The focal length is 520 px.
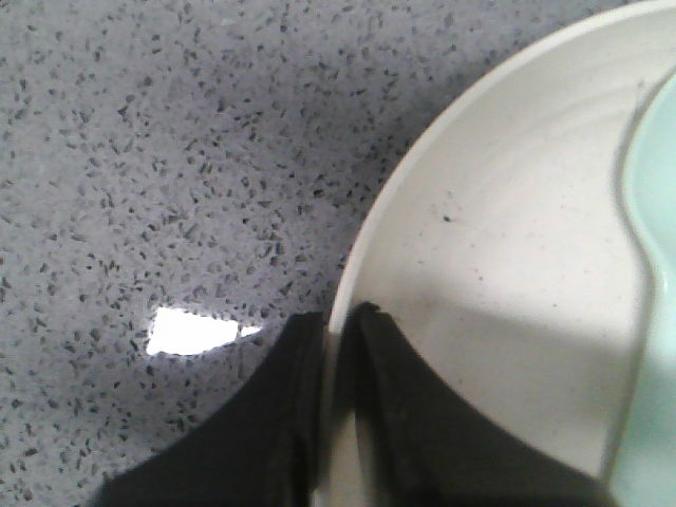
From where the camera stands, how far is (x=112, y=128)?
0.466ft

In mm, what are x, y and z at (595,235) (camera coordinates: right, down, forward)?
(68, 1, 139)

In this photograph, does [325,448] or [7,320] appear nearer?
[325,448]

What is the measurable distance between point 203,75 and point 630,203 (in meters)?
0.119

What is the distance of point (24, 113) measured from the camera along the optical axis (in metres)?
0.142

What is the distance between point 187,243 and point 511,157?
8.9cm

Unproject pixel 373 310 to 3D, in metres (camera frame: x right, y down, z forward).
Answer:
(0.009, 0.020, 0.128)

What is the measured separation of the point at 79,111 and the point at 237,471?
0.116 meters

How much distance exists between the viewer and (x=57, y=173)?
0.142 meters

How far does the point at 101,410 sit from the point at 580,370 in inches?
5.03

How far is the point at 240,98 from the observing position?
0.466 feet

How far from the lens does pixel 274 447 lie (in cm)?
6.8

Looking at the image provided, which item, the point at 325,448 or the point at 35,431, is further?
the point at 35,431

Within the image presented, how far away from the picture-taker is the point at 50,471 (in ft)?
0.454

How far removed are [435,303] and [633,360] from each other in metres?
0.055

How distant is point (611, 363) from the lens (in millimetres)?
139

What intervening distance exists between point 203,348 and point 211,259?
0.024 meters

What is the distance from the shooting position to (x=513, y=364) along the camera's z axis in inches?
5.45

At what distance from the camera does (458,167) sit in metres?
0.131

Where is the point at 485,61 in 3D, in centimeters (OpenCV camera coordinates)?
(4.0, -4.6, 14.2)
